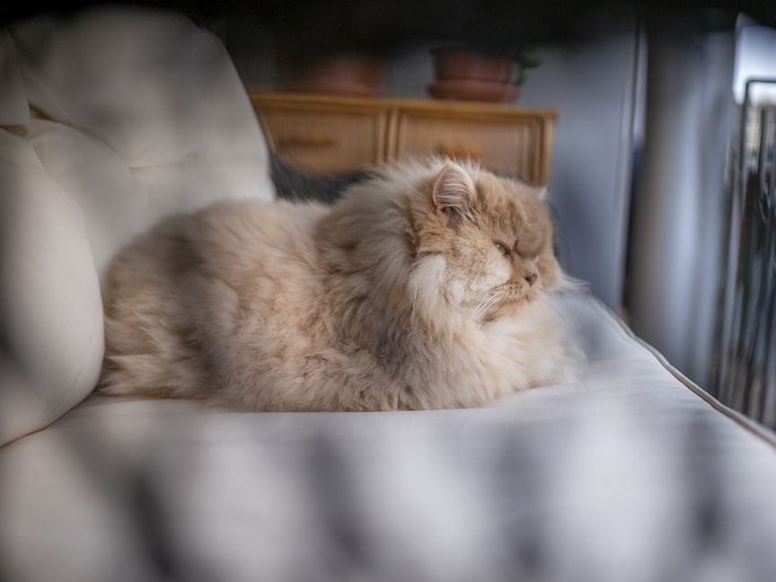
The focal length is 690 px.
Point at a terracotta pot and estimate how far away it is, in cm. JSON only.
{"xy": [339, 75], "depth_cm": 117.5}
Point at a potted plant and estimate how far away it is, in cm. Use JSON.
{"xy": [480, 73], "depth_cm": 123.7}
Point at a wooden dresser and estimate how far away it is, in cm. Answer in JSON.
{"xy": [406, 133], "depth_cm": 155.8}
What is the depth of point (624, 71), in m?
1.17
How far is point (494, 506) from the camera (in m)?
1.26
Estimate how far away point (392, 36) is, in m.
1.16
